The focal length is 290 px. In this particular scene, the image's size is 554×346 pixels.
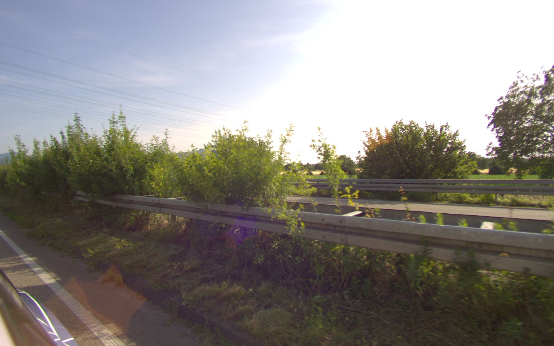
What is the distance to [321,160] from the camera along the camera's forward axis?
420cm

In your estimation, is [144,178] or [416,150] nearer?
[144,178]

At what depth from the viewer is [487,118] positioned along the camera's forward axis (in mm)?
30560

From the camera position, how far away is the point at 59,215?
31.1ft

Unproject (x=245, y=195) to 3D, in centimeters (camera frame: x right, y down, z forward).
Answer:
(-37, 31, 403)

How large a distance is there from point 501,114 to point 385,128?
1899 centimetres

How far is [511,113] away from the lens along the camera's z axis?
27.5 metres

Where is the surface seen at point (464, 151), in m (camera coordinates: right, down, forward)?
(9.30, -0.95, 13.98)

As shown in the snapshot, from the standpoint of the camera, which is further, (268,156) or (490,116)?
(490,116)

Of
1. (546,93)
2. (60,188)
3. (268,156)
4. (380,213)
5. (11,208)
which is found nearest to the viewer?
(380,213)

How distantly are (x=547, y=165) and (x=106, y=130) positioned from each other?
33.9m

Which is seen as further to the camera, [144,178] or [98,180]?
[98,180]

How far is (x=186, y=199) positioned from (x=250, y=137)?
8.04 ft

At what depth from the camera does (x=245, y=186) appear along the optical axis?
3.93 metres

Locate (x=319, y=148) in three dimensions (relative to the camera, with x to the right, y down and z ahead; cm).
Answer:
(64, -31, 395)

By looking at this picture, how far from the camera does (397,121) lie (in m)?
16.0

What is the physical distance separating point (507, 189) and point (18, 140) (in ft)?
73.6

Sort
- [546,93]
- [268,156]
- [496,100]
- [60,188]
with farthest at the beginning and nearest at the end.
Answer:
[496,100] > [546,93] > [60,188] > [268,156]

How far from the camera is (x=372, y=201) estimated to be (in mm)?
2978

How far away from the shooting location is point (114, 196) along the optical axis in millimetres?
7148

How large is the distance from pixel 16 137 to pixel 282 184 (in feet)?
47.1

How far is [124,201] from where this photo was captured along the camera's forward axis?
6.83m

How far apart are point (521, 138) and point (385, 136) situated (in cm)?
2409
